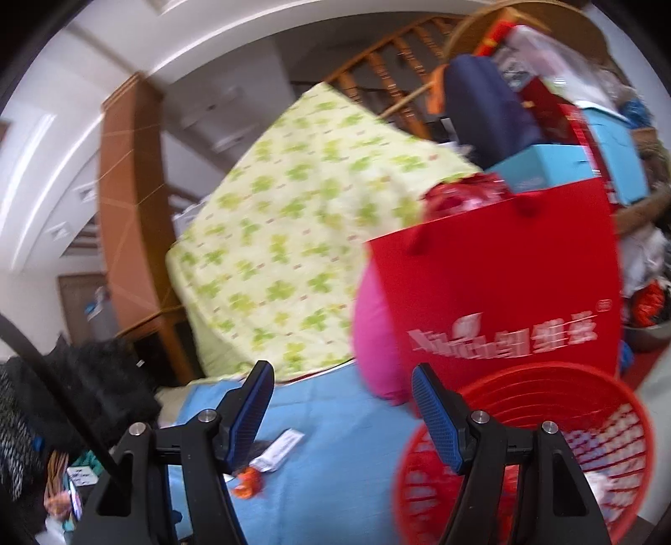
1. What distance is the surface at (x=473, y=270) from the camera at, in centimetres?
Estimated at 24.2 centimetres.
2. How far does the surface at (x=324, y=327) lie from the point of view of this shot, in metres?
Somewhere near 1.063 metres.
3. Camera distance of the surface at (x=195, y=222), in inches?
That's 48.0 inches.
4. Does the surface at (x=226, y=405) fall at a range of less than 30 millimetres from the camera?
no
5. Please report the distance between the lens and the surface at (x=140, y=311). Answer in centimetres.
Its depth is about 102.7 centimetres.
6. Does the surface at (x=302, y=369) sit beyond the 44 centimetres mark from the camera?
yes
